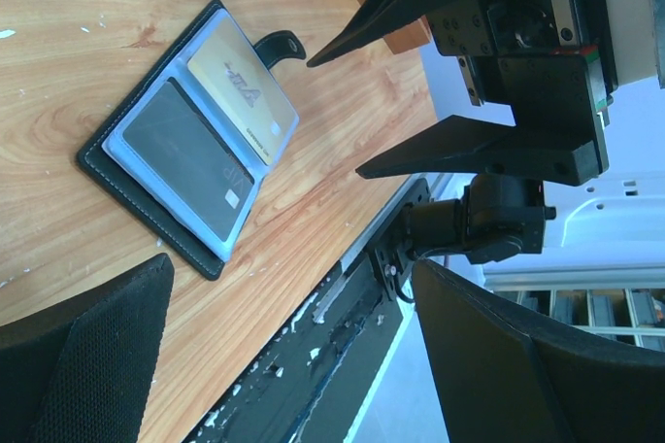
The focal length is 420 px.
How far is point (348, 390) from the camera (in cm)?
35.2
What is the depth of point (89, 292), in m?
0.108
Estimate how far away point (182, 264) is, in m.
0.235
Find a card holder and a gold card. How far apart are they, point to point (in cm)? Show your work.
Card holder: at (278, 47), depth ~ 30.5 cm
Gold card: at (226, 66), depth ~ 26.2 cm
Gap across the image ~ 4.2 cm
Depth gap = 30.5 - 26.2 = 4.3 cm
Total distance = sqrt(gap across the image**2 + depth gap**2) = sqrt(4.2**2 + 4.3**2) = 6.0 cm
